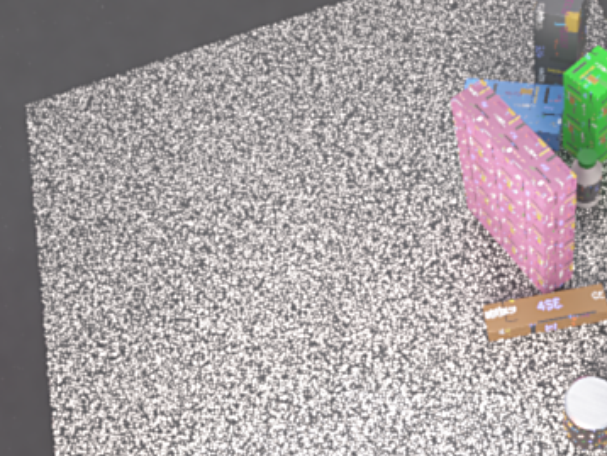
distance camera to the box @ <546, 312> ... 1.32 metres
distance between the can @ <590, 412> and the bottle @ <587, 178> ... 0.38 metres
the bottle @ <587, 178> behind the can @ <590, 412> (depth) ... 0.20 metres
point <438, 95> to the box @ <546, 312> dist ... 0.48 metres
